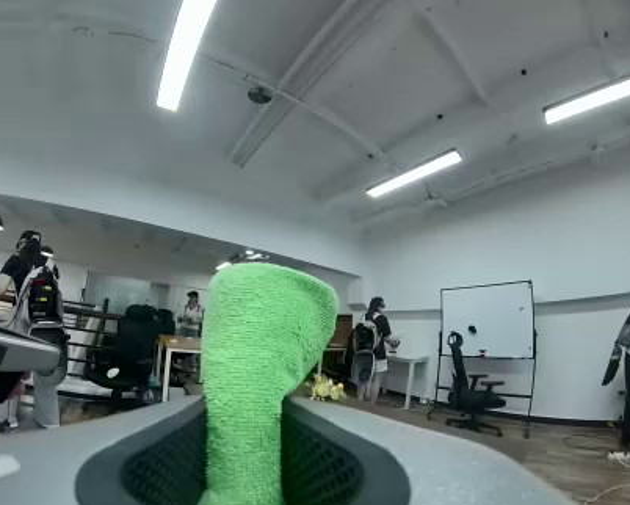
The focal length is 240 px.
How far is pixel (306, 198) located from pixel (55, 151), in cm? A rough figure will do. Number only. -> 356
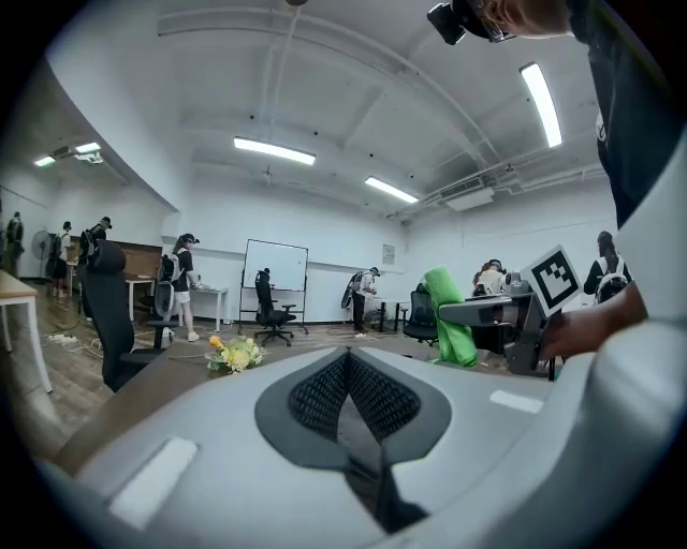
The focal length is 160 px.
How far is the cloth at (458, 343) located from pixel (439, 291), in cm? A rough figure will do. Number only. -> 8
